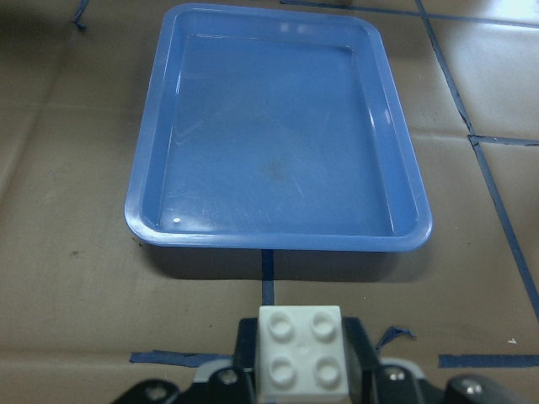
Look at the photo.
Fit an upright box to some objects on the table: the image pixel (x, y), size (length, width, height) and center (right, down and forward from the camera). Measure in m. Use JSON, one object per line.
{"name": "blue plastic tray", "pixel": [260, 128], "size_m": [0.328, 0.261, 0.033], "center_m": [0.007, -0.093, 0.415]}

